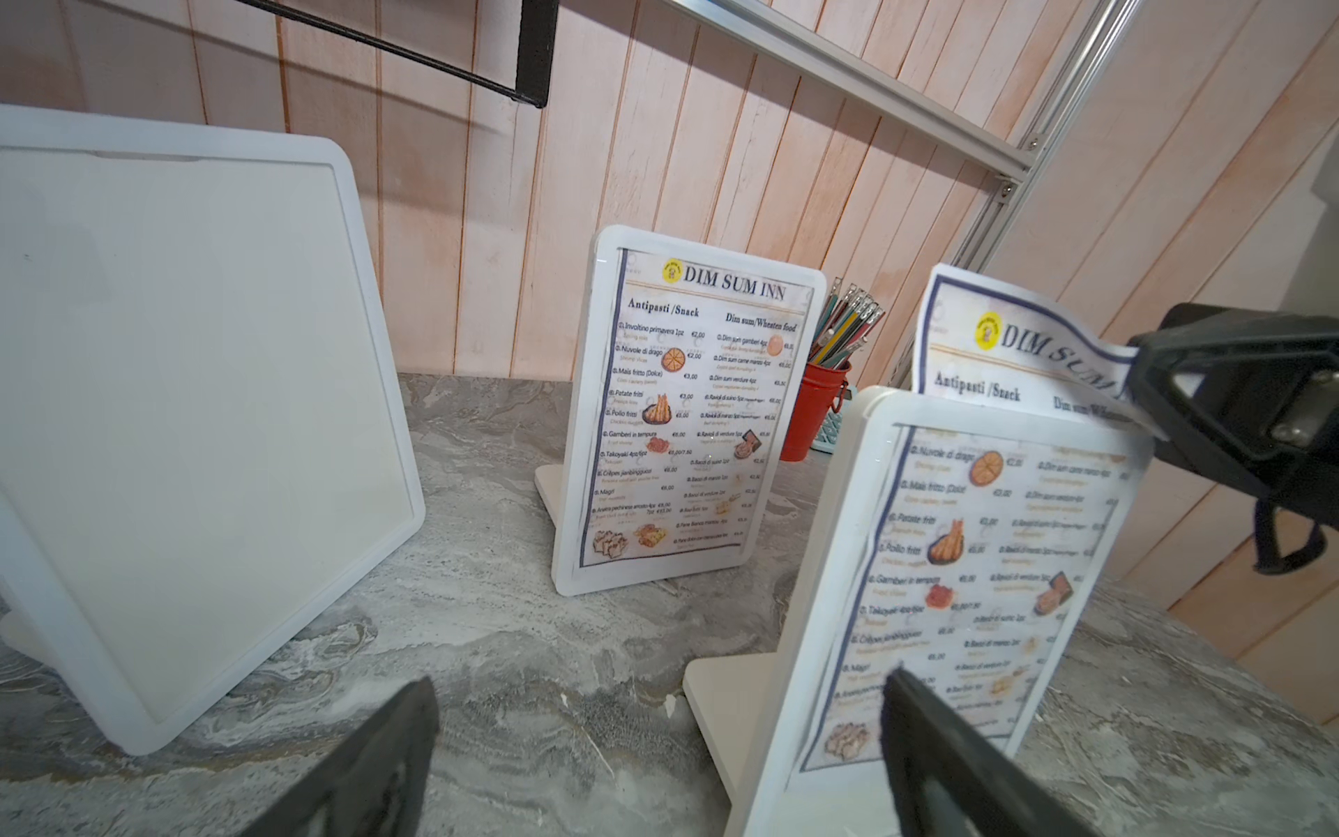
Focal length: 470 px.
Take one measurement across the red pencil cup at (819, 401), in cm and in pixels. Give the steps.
Real span: about 10.8 cm
Edge pixels: (802, 459), (829, 369)
Apparent span = sqrt((829 - 802)^2 + (459 - 369)^2) = 94 px
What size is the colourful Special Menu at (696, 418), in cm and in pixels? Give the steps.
Real span: about 18.5 cm
Edge pixels: (680, 554), (715, 267)
Apparent span = sqrt((715 - 680)^2 + (554 - 267)^2) = 289 px
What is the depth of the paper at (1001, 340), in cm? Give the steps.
Real span: about 7.4 cm
Edge pixels: (917, 326), (1132, 364)
Apparent span = sqrt((1132 - 917)^2 + (364 - 326)^2) = 218 px
Depth = focal length * real span / apparent span = 470 * 7.4 / 218 = 16.0 cm
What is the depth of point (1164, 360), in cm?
15.6
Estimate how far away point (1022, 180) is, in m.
0.701
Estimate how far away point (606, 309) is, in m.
0.247
